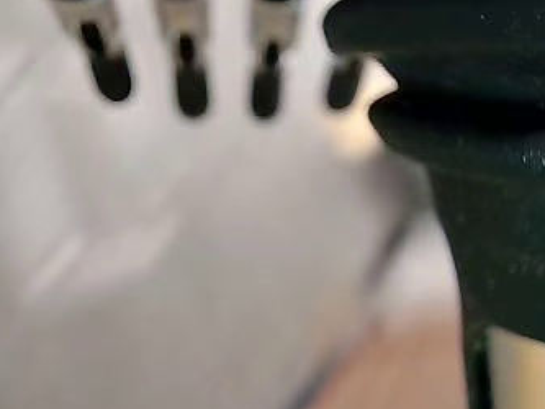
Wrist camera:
nearer of pixel x=447, y=94 and pixel x=486, y=396 ... pixel x=447, y=94
distance from camera to pixel x=99, y=210 (millimeters) ... 704
more distant of pixel x=15, y=236 / pixel x=459, y=149 ... pixel x=15, y=236
pixel x=31, y=400 distance to camera (millimeters) ... 607
Euclidean distance pixel x=99, y=210 to pixel x=447, y=94 (millimeters) ... 690
camera depth of pixel x=216, y=198 (millimeters) ... 844
